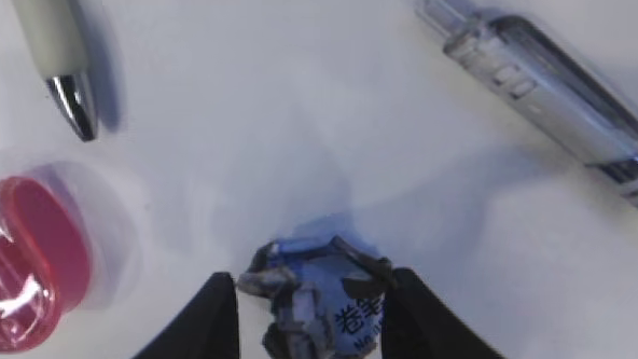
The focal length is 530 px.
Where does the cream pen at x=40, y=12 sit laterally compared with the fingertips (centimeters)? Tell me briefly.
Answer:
From here, 5.7 centimeters left.
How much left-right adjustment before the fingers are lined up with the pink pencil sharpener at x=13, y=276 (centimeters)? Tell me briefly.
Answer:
It's 6.9 centimeters left.
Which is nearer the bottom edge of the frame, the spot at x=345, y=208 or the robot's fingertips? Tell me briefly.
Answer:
The robot's fingertips are closer to the bottom edge than the spot at x=345, y=208.
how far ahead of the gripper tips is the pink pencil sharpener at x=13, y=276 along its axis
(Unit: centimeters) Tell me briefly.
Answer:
Still 0.7 centimeters.
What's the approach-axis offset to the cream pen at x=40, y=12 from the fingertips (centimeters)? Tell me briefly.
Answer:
2.1 centimeters from the fingertips.
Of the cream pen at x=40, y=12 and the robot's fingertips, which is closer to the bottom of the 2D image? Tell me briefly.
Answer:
The robot's fingertips are nearer the bottom of the 2D image than the cream pen at x=40, y=12.
